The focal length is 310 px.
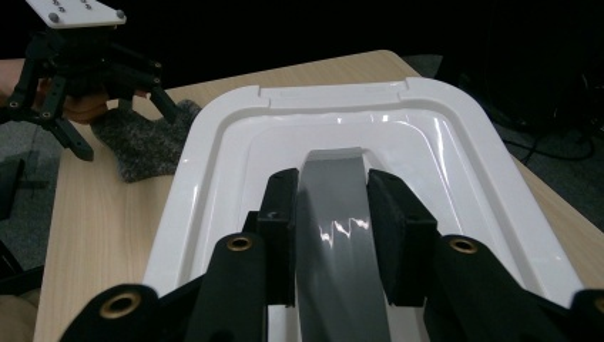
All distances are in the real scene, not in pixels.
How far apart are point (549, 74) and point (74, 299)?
172.8cm

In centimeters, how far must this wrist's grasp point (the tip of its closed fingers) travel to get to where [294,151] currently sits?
5.0

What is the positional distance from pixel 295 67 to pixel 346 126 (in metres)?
0.456

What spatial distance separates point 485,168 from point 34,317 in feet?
1.580

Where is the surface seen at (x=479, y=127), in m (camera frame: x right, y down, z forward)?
(0.094, -0.023, 0.163)

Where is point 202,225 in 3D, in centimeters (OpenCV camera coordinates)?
(-4.1, 2.3, 12.9)

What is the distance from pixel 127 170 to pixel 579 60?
1.628 metres

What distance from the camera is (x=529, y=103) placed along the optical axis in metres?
1.434

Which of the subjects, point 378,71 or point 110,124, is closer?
point 110,124

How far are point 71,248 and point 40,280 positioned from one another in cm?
22.9

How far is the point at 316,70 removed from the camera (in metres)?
0.585

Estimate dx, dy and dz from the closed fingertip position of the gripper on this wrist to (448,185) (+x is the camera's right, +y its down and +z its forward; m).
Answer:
(0.057, 0.000, 0.028)

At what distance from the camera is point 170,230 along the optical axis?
123 mm

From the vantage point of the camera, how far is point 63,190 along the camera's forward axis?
1.266 ft

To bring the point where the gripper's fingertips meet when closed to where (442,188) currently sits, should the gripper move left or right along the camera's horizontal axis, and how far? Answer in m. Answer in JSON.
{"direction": "right", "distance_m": 0.054}

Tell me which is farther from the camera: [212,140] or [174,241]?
[212,140]

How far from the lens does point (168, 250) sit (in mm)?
114

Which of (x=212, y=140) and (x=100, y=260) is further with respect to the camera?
(x=100, y=260)

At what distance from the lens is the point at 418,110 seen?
0.584 feet

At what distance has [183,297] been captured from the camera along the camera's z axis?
0.207 feet

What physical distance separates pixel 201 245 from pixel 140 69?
0.979 feet

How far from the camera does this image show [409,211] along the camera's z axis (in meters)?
0.070

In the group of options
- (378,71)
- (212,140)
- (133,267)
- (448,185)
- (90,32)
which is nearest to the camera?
(448,185)

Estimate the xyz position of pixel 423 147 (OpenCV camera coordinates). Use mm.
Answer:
(64, -12, 162)

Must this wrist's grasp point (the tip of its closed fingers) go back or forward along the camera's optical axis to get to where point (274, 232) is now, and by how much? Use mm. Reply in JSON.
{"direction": "back", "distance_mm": 43}

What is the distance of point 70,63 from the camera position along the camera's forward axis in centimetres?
29.7

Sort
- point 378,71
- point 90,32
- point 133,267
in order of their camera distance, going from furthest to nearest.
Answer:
point 378,71
point 133,267
point 90,32
